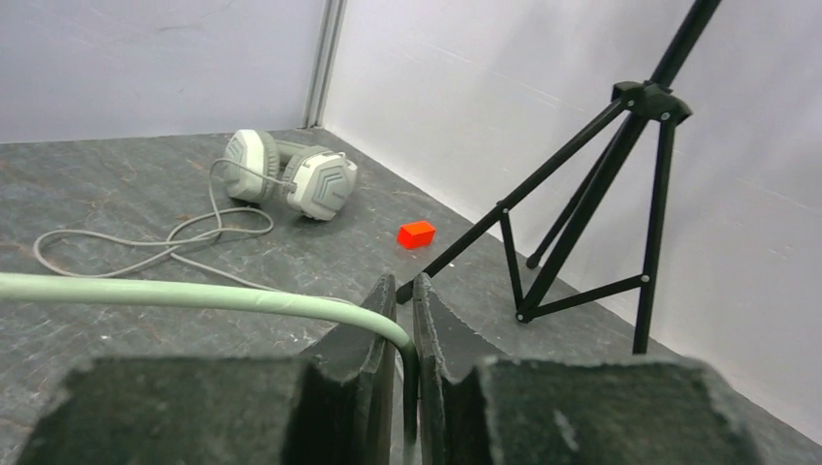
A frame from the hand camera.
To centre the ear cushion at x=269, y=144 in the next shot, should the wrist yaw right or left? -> left
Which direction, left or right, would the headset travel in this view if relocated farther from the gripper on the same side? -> left
